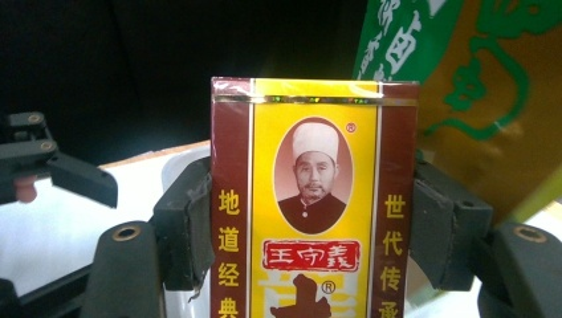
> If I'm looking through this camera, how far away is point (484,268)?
about 6.5 cm
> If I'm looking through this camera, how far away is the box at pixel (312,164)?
about 8.4 cm
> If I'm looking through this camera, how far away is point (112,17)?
about 87.0 cm
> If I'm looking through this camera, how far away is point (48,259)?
about 23.5 cm
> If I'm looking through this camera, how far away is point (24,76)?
about 83.7 cm
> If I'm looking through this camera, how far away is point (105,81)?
about 95.6 cm
